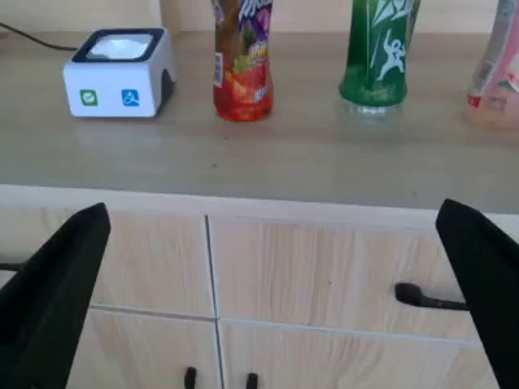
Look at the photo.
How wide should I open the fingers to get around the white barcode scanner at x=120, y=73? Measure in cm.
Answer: 12.4 centimetres wide.
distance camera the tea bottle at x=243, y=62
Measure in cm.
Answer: 41.9 centimetres, roughly.
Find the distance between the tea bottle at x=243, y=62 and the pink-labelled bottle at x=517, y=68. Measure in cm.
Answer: 25.8 centimetres
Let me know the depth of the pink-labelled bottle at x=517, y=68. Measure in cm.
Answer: It's about 39.4 centimetres away.
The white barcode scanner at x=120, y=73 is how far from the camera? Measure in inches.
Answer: The white barcode scanner at x=120, y=73 sits about 17.6 inches away.
